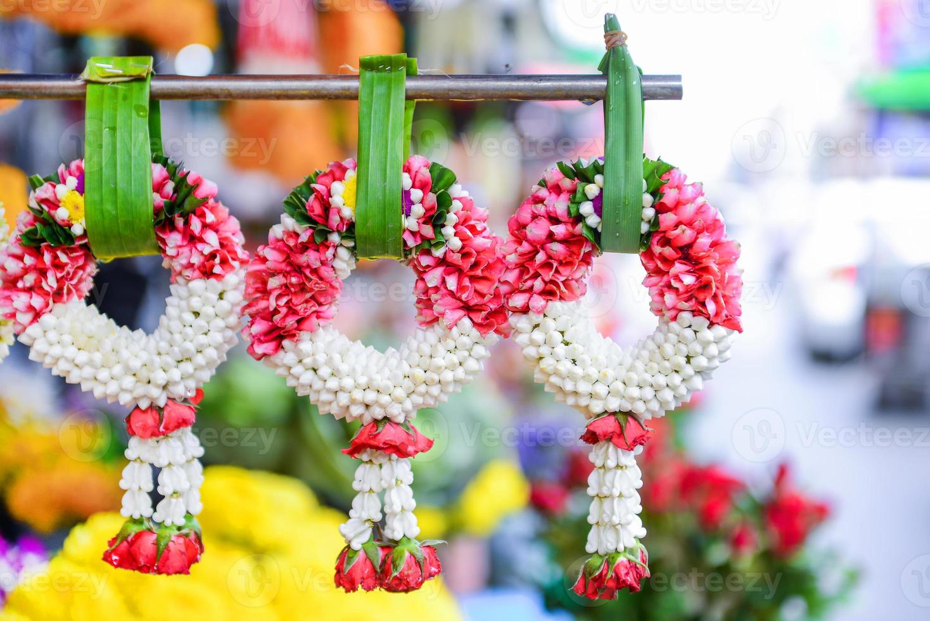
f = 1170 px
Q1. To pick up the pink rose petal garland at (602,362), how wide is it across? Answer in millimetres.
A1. 107

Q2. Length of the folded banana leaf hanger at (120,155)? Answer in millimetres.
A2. 96

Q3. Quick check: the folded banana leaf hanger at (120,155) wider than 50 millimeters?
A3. No.

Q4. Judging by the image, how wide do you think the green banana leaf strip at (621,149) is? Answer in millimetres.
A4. 17

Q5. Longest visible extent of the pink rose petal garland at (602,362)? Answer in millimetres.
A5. 210

